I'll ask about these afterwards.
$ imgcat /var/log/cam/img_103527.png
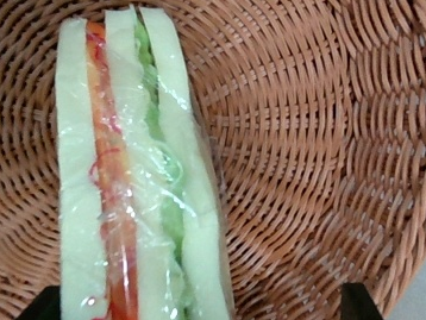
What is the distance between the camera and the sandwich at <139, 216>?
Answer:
Approx. 0.146 metres.
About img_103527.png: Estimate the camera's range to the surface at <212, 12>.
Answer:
Approx. 0.214 metres.
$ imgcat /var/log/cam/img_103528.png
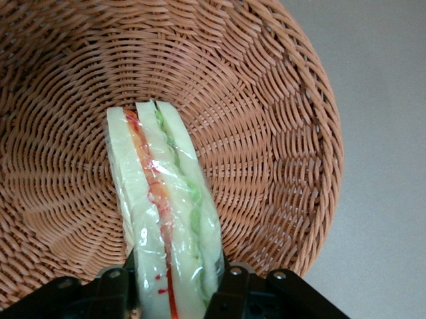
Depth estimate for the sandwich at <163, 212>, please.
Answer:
Approx. 0.129 metres.
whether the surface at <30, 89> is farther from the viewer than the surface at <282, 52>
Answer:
Yes.
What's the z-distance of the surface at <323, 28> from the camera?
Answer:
Approx. 0.208 metres.
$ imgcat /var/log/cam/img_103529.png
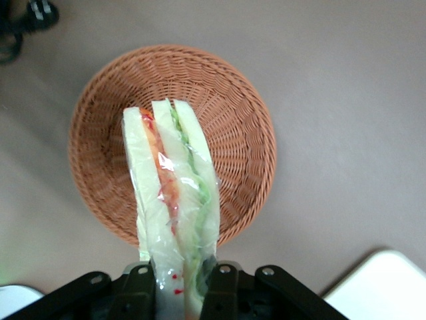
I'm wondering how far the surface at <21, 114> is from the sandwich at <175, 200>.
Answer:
Approx. 0.423 metres.
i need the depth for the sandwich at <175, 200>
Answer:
Approx. 0.131 metres.
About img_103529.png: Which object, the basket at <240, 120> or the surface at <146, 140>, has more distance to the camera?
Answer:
The basket at <240, 120>.
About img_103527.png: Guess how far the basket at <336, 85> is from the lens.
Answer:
Approx. 0.220 metres.
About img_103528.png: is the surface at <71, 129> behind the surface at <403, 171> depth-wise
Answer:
No.
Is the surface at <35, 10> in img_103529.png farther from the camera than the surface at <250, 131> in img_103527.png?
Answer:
Yes.
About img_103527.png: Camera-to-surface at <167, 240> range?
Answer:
Approx. 0.143 metres.
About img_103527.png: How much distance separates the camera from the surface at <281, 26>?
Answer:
Approx. 0.216 metres.
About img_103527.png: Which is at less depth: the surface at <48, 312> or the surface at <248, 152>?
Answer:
The surface at <48, 312>.
